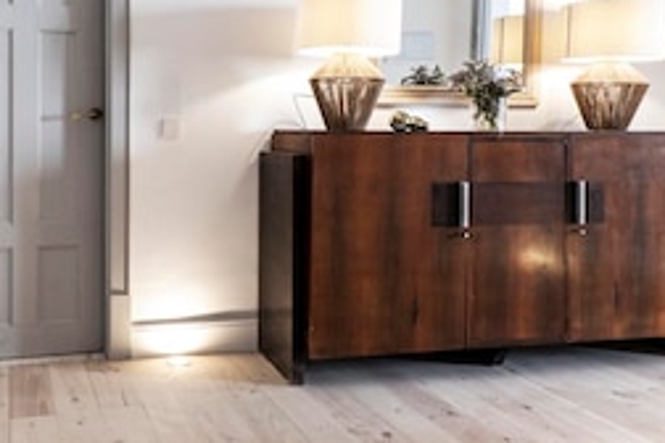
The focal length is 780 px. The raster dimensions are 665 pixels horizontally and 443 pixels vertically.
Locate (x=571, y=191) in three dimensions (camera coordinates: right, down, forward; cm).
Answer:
(96, -14, 336)

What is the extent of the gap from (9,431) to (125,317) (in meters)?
0.82

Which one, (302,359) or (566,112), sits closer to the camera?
(302,359)

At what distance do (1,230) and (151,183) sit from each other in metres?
0.65

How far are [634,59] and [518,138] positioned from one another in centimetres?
70

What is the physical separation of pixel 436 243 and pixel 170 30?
1405 millimetres

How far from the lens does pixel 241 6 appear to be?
3.29 m

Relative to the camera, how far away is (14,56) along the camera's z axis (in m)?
3.04

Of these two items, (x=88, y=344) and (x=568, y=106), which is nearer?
(x=88, y=344)

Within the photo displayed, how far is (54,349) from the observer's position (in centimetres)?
325

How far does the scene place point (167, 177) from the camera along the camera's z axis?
325 centimetres

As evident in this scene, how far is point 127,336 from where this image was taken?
10.7 feet

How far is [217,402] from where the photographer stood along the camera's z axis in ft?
9.39

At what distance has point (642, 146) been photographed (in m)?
3.45

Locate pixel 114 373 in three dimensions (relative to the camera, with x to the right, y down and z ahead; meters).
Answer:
(-0.88, 0.60, 3.11)

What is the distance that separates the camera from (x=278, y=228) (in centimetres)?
317

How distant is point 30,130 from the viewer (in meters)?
3.11

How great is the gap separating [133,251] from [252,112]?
79 centimetres

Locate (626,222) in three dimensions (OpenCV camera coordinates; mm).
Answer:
(1207, -15, 3468)

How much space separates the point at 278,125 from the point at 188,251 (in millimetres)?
678

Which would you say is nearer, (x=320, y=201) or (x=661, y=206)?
(x=320, y=201)
